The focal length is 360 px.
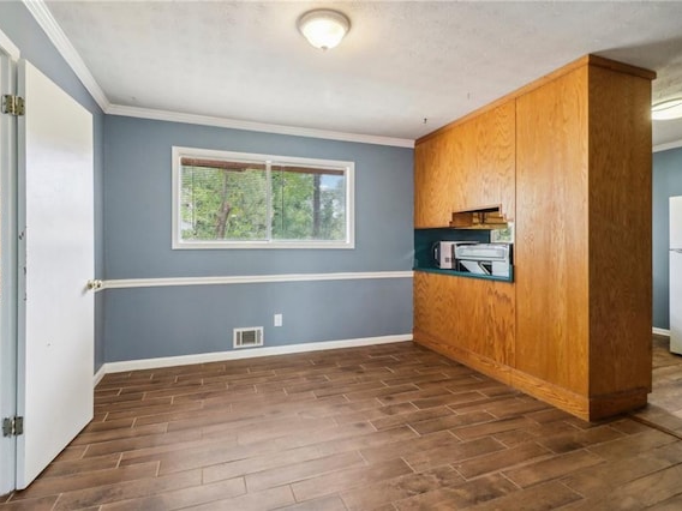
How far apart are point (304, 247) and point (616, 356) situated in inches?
112

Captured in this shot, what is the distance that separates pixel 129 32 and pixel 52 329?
5.76 ft

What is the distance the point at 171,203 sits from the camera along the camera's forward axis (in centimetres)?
343

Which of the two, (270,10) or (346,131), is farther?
(346,131)

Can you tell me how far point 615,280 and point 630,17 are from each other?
1.59 metres

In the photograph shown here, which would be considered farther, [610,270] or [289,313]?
[289,313]

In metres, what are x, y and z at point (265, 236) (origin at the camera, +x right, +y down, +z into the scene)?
(-0.80, -0.20, 3.82)

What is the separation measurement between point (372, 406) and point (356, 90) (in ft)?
8.09

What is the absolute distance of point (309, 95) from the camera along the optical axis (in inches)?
118

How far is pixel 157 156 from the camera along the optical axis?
3397mm

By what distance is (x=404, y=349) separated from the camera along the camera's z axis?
4009 mm

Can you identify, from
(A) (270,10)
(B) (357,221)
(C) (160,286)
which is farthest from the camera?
(B) (357,221)

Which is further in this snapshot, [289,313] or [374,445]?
[289,313]

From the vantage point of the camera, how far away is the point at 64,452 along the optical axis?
1990 mm

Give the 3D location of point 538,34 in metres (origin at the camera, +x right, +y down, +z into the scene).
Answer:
(1.17, -1.31, 2.10)

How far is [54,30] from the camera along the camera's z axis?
6.75ft

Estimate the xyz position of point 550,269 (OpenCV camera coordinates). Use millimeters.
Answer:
(1553, 103, 2633)

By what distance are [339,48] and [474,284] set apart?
92.5 inches

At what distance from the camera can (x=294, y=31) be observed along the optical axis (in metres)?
2.09

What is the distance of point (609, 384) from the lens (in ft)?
7.96

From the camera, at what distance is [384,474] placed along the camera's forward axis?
1813mm

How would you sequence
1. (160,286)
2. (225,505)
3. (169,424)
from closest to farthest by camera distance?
1. (225,505)
2. (169,424)
3. (160,286)

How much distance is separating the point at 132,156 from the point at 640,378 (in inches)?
178
